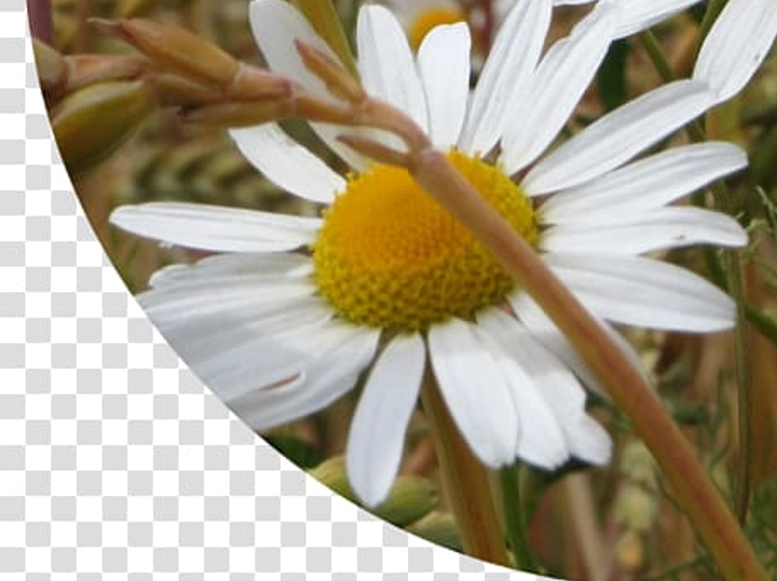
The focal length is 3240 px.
The true width of the chamomile flower at <424, 260> is 23 millimetres.
Going straight from the white daisy petal at <216, 226> to the yellow pollen disc at <412, 250> covers 9 millimetres.
The distance between the camera and the chamomile flower at <424, 260> comes out to 122 millimetres.
